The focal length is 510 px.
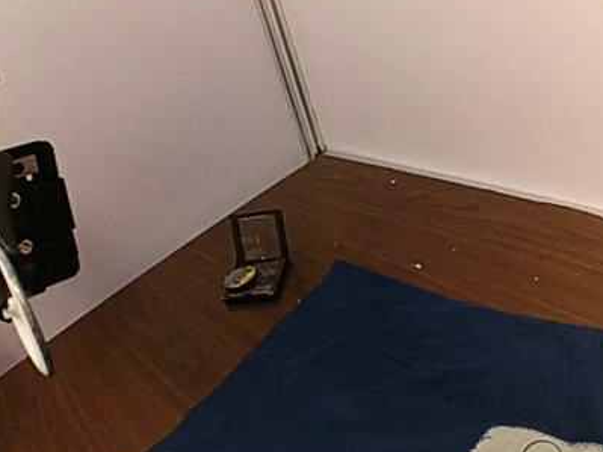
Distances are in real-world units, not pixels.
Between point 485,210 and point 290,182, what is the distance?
0.350 metres

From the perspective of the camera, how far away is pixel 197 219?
0.864 m

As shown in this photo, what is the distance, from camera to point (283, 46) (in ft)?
2.849

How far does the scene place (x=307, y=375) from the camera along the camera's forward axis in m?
0.484

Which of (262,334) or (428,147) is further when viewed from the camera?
(428,147)

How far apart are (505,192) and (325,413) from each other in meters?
0.389

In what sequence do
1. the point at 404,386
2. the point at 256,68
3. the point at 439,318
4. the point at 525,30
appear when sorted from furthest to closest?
the point at 256,68
the point at 525,30
the point at 439,318
the point at 404,386

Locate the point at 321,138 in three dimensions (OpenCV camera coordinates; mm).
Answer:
(36, -164, 954)

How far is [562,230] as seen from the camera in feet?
1.790

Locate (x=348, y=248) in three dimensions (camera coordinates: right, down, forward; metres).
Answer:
(0.059, 0.029, 0.649)

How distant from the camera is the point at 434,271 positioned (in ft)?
1.838

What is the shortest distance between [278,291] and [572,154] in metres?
0.398

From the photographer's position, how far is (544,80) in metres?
0.546

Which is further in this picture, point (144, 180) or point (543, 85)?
point (144, 180)

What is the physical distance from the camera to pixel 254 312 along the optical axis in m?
0.597

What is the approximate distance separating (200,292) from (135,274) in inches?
7.27

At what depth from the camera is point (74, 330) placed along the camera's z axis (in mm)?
676

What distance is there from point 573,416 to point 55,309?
67.8 cm

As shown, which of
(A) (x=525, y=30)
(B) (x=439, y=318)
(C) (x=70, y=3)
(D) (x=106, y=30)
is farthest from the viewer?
(D) (x=106, y=30)

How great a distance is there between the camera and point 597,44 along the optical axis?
46.9 cm

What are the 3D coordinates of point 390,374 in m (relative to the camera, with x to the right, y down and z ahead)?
(0.081, 0.136, 0.454)

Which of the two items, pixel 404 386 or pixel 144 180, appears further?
pixel 144 180

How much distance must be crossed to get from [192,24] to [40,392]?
0.589 meters
